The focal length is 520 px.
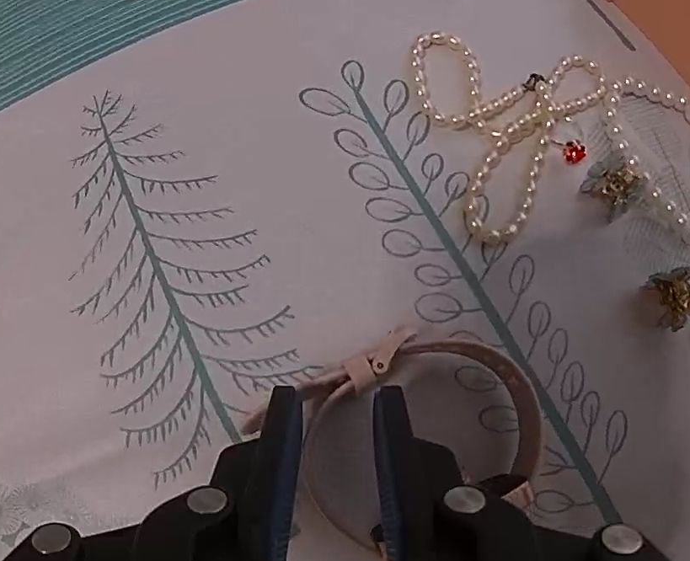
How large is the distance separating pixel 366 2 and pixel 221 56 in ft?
0.206

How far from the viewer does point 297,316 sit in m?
0.153

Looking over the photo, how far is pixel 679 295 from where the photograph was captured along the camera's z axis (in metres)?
0.147

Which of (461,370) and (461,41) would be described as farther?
(461,41)

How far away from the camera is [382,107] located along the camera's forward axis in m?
0.173

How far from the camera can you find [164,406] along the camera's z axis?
5.65 inches

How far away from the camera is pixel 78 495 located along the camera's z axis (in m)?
0.134

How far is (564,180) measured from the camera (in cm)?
17.0

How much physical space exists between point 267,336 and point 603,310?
4.34 inches

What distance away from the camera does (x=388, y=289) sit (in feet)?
0.514

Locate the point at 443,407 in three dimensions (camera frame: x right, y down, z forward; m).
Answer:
(0.029, 0.038, 0.148)

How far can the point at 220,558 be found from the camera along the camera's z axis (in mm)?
72

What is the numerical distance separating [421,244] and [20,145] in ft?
0.500

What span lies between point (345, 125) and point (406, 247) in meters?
0.047

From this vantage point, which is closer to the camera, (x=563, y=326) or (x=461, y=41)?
(x=563, y=326)

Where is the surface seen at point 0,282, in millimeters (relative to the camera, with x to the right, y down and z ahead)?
(-119, 2, 150)

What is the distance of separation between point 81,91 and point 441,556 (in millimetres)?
191

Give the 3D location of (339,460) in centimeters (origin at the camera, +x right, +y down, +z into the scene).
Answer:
(-0.2, 5.2, 14.3)

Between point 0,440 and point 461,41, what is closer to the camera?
point 0,440

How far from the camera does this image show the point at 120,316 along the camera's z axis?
0.492ft
